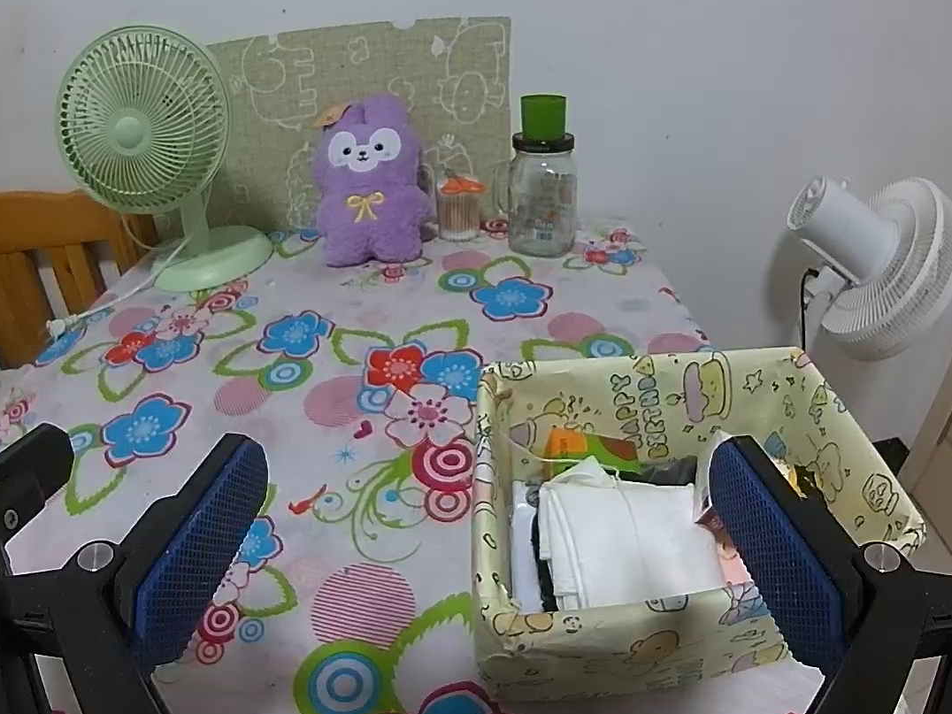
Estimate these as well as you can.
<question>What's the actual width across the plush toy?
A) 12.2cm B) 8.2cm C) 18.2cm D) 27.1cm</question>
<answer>A) 12.2cm</answer>
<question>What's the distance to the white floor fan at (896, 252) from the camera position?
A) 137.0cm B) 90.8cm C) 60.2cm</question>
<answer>C) 60.2cm</answer>
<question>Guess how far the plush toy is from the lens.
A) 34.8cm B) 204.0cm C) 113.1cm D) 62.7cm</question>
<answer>D) 62.7cm</answer>
